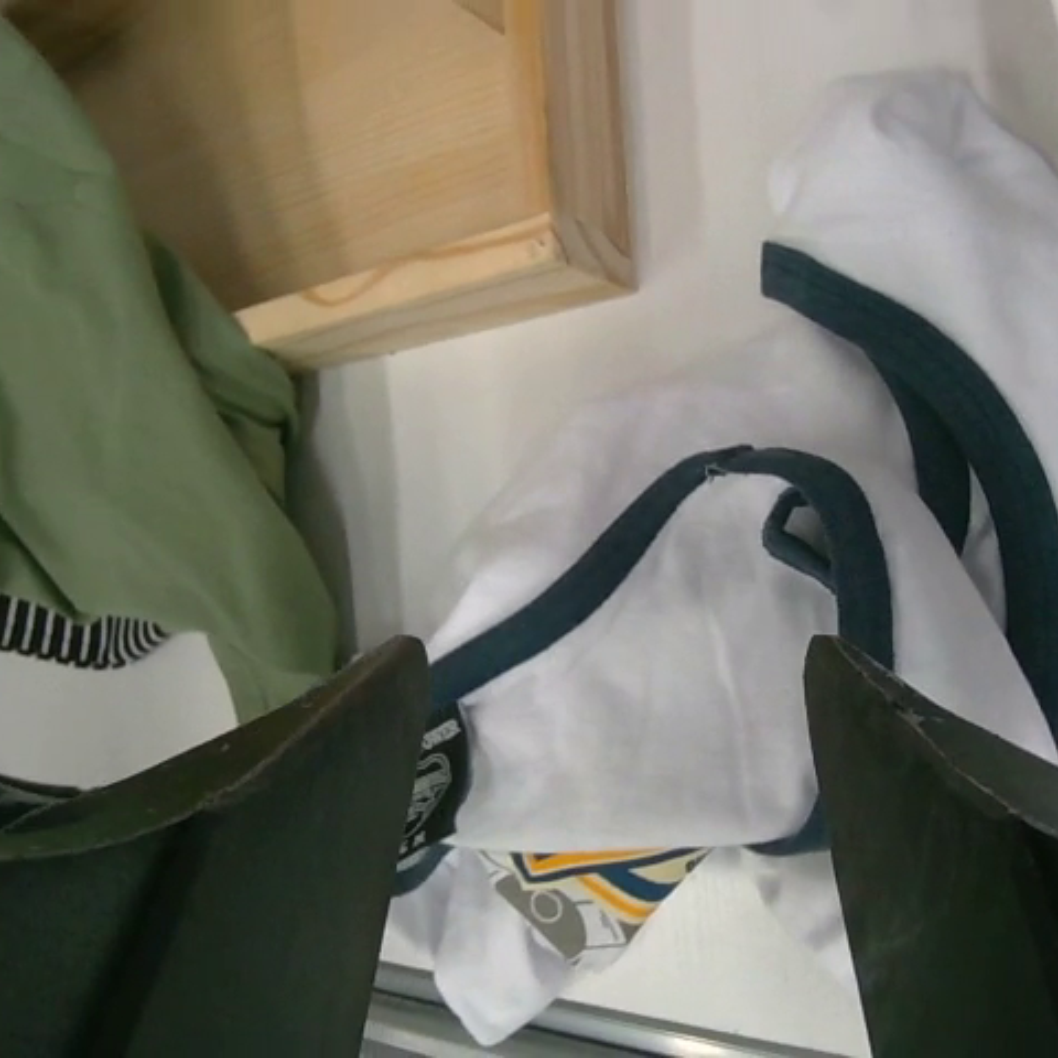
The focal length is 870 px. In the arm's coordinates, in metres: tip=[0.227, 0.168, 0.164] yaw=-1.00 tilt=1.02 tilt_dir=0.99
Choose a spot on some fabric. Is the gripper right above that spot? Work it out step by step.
Fabric: at (115, 428)
Spot straight below the gripper: (820, 620)
Gap right in the image ≈ -0.305 m
Gap up in the image ≈ 0.069 m
Image right, in the arm's axes = (cos(yaw), sin(yaw)) = (cos(-1.00), sin(-1.00)) = (0.540, -0.841)
Image up, in the arm's axes = (-sin(yaw), cos(yaw)) = (0.841, 0.540)
Move = gap right · image right + gap up · image up = -0.305 · (0.540, -0.841) + 0.069 · (0.841, 0.540) = (-0.107, 0.294) m
Goal = tip + move = (0.227, 0.168) + (-0.107, 0.294) = (0.120, 0.462) m
Distance to move = √((-0.107)² + 0.294²) = 0.313 m
Lined up (within 0.02 m)? 0.313 ≥ 0.02, so no
